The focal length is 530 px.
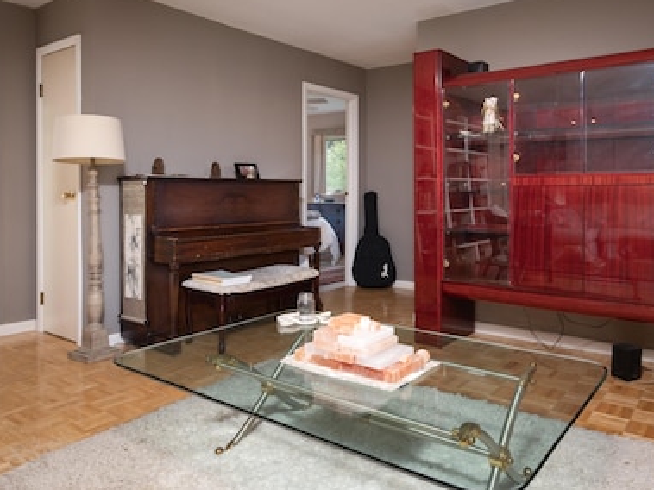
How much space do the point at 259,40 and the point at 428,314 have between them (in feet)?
9.13

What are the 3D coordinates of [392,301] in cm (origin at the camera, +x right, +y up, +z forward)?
(61, -51, 510)

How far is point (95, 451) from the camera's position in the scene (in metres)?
2.13

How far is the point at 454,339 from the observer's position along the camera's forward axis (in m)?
2.32

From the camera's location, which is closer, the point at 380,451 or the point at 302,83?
the point at 380,451

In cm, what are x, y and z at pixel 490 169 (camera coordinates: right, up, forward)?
(108, 50, 354)

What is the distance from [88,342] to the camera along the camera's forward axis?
3356 millimetres

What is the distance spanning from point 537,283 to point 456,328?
0.71 meters

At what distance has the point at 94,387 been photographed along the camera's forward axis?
286 centimetres

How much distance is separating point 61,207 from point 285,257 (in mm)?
1730

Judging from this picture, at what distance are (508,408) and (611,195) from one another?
1.87m

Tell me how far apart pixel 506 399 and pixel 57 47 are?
3605 mm

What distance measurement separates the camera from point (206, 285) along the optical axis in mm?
3424

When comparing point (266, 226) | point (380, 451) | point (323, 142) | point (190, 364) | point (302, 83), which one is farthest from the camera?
point (323, 142)

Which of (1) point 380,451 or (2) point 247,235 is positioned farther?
(2) point 247,235

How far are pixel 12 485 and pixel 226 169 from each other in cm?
291

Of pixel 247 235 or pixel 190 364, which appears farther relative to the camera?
pixel 247 235

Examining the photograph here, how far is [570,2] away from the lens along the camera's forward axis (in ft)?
11.4

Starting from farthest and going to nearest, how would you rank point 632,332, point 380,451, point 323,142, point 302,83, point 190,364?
point 323,142, point 302,83, point 632,332, point 190,364, point 380,451

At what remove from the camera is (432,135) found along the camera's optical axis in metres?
3.46

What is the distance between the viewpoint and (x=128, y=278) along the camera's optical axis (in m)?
3.61

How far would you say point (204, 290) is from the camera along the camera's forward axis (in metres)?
3.44

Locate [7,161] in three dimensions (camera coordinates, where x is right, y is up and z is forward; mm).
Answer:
(-2323, 612, 3799)
